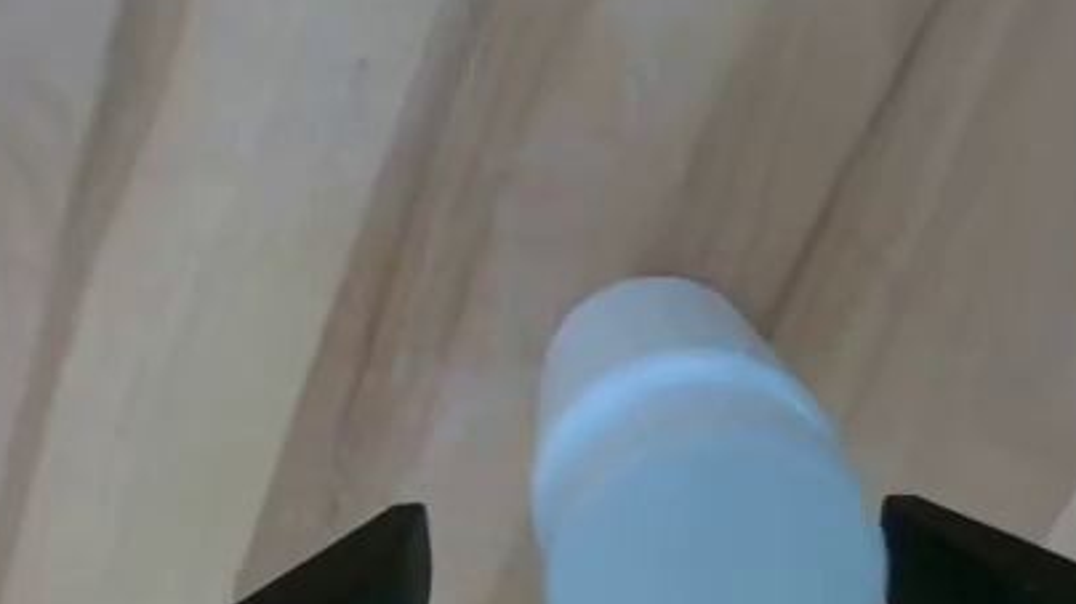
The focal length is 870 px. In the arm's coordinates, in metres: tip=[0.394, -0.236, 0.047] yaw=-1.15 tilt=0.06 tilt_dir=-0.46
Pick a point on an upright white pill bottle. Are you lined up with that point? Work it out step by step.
Upright white pill bottle: pixel (701, 514)
Going straight down, the gripper lands at: (648, 525)
Offset right in the image ~ 0.002 m
Offset up in the image ~ 0.011 m
Image right, in the arm's axes = (cos(yaw), sin(yaw)) = (cos(-1.15), sin(-1.15)) = (0.408, -0.913)
Image up, in the arm's axes = (-sin(yaw), cos(yaw)) = (0.913, 0.408)
Move = offset right * image right + offset up * image up = 0.002 * (0.408, -0.913) + 0.011 * (0.913, 0.408) = (0.011, 0.003) m
Target = tip + move = (0.394, -0.236) + (0.011, 0.003) = (0.405, -0.233) m
Length of the move = sqrt(0.011**2 + 0.003**2) = 0.011 m
Lined up (within 0.02 m)? 0.011 < 0.02, so yes
